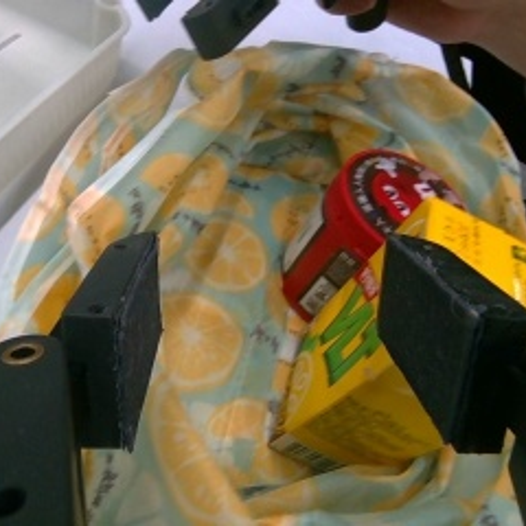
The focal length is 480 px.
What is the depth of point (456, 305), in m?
0.076
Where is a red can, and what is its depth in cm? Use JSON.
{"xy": [382, 183], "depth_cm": 21.0}
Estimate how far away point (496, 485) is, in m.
0.153
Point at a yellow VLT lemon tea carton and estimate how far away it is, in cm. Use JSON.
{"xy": [353, 419], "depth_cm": 16.2}
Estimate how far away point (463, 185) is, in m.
0.264
